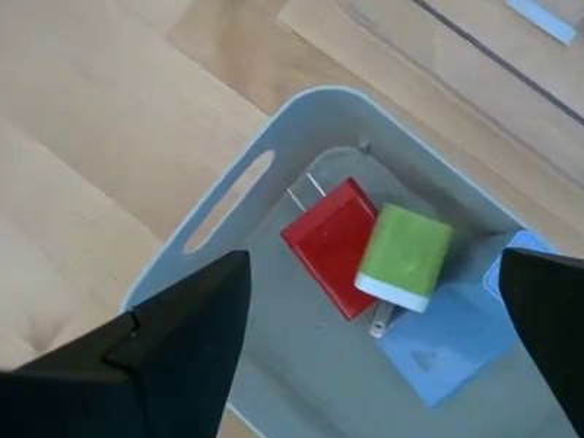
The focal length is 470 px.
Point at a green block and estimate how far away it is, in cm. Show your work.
Pixel: (408, 244)
Edges: (388, 301), (419, 215)
Size in the image = √((419 − 388)² + (301 − 215)²) = 91 px
Actual size ≈ 3.8 cm
Distance = focal length × actual size / size in the image = 470 × 3.8 / 91 = 19.6 cm
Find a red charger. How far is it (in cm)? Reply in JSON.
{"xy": [327, 235], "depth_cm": 22.9}
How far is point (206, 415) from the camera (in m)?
0.079
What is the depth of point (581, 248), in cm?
25.0
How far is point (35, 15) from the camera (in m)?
0.285
